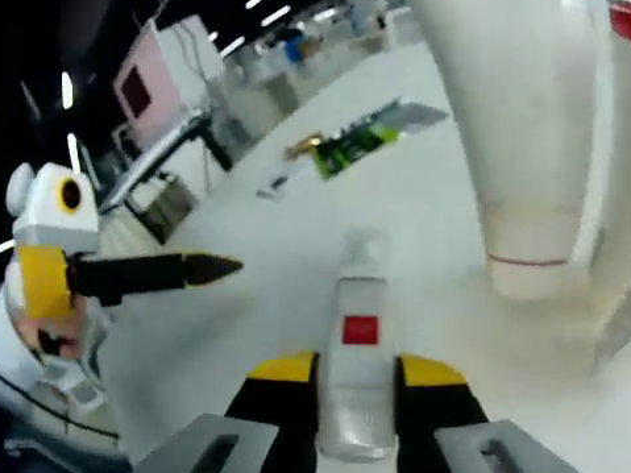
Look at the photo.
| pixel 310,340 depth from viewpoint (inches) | 6.4 |
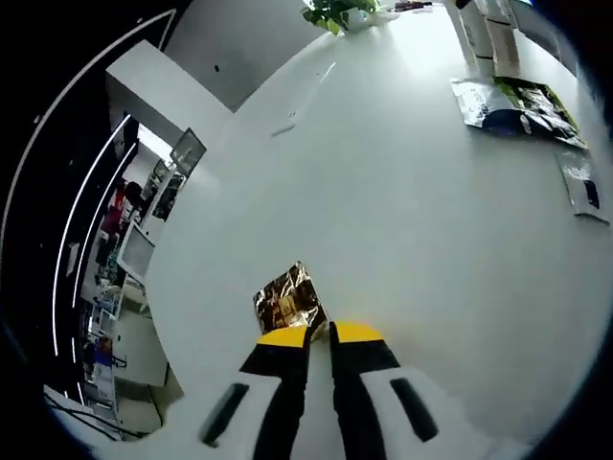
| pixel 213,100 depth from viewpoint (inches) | 81.2 |
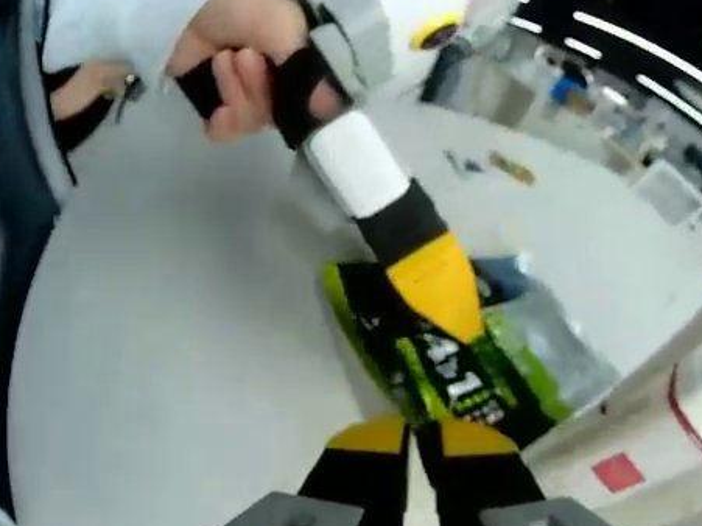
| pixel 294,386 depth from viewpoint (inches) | 4.8 |
